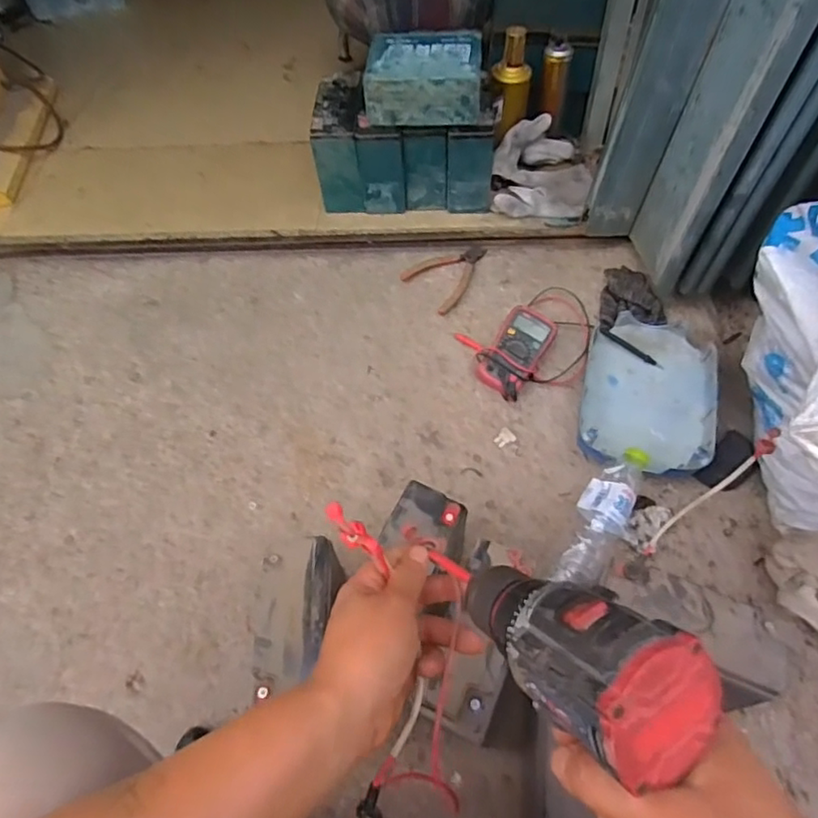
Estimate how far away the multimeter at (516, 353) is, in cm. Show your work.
Edge pixels: (541, 314), (489, 387)
Physical size across the line of sight: about 13.8 cm
Size in the image = sqrt((541 - 489)^2 + (387 - 314)^2) = 90 px
Focal length: about 600 px
Distance = focal length * physical size / size in the image = 600 * 13.8 / 90 = 92.0 cm
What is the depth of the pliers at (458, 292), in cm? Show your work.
Edge pixels: (400, 280), (486, 250)
Physical size across the line of sight: about 15.4 cm
Size in the image = sqrt((486 - 400)^2 + (280 - 250)^2) = 91 px
Distance = focal length * physical size / size in the image = 600 * 15.4 / 91 = 101.5 cm
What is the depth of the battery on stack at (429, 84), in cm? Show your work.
Edge pixels: (362, 78), (481, 78)
Physical size across the line of sight: about 19.1 cm
Size in the image = 481 - 362 = 119 px
Distance = focal length * physical size / size in the image = 600 * 19.1 / 119 = 96.3 cm
